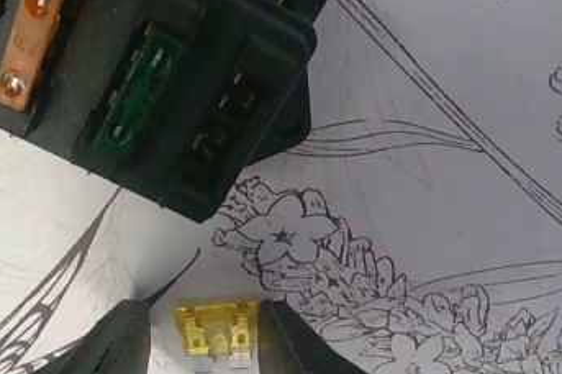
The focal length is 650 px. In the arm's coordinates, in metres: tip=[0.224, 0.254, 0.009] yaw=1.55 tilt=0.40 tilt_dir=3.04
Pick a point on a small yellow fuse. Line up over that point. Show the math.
Small yellow fuse: at (213, 330)
Going straight down, the gripper lands at: (188, 311)
Gap right in the image ≈ 0.006 m
Gap up in the image ≈ -0.004 m
Image right, in the arm's axes = (cos(yaw), sin(yaw)) = (cos(1.55), sin(1.55)) = (0.021, 1.000)
Image up, in the arm's axes = (-sin(yaw), cos(yaw)) = (-1.000, 0.021)
Move = gap right × image right + gap up × image up = 0.006 × (0.021, 1.000) + (-0.004) × (-1.000, 0.021) = (0.004, 0.006) m
Goal = tip + move = (0.224, 0.254) + (0.004, 0.006) = (0.228, 0.260) m
Distance to move = √(0.004² + 0.006²) = 0.007 m
Lined up before moving (within 0.02 m)? 0.007 < 0.02, so yes
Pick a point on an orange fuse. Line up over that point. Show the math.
Orange fuse: at (35, 27)
Going straight down, the gripper lands at: (188, 311)
Gap right in the image ≈ -0.018 m
Gap up in the image ≈ 0.071 m
Image right, in the arm's axes = (cos(yaw), sin(yaw)) = (cos(1.55), sin(1.55)) = (0.021, 1.000)
Image up, in the arm's axes = (-sin(yaw), cos(yaw)) = (-1.000, 0.021)
Move = gap right × image right + gap up × image up = -0.018 × (0.021, 1.000) + 0.071 × (-1.000, 0.021) = (-0.071, -0.017) m
Goal = tip + move = (0.224, 0.254) + (-0.071, -0.017) = (0.153, 0.237) m
Distance to move = √((-0.071)² + (-0.017)²) = 0.073 m
Lined up before moving (within 0.02 m)? 0.073 ≥ 0.02, so no
